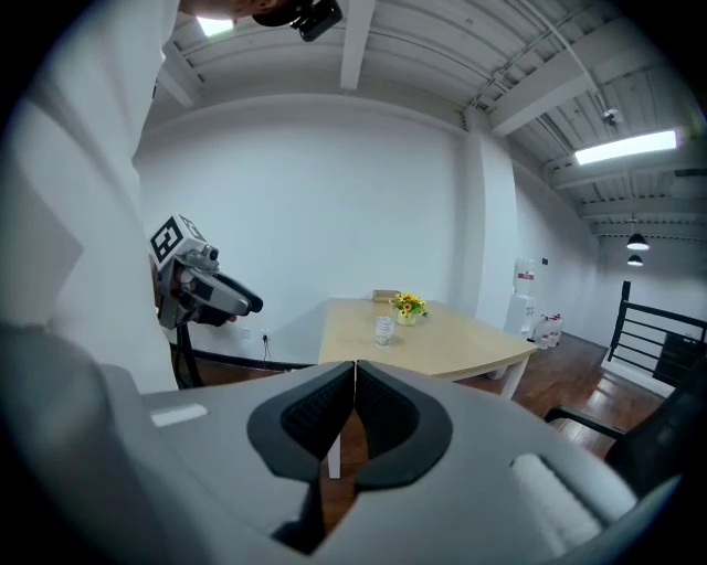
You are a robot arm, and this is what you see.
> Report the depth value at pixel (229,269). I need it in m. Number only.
1.25
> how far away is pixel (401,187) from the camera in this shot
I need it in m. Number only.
1.29
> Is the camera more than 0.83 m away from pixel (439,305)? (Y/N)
Y
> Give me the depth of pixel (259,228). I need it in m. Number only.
1.23
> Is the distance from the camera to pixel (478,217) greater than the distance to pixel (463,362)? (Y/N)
Y
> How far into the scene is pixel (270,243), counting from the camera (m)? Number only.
1.26
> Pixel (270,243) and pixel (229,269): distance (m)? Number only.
0.45
